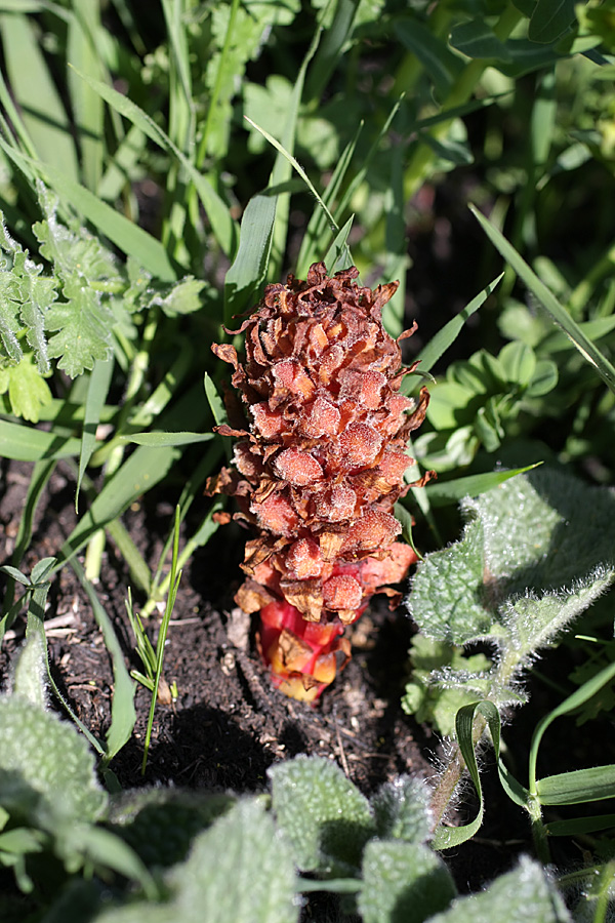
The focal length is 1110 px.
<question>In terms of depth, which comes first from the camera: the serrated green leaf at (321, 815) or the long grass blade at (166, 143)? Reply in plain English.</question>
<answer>The serrated green leaf is nearer the lens.</answer>
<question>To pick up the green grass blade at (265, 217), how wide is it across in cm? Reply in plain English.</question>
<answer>1.3 cm wide.</answer>
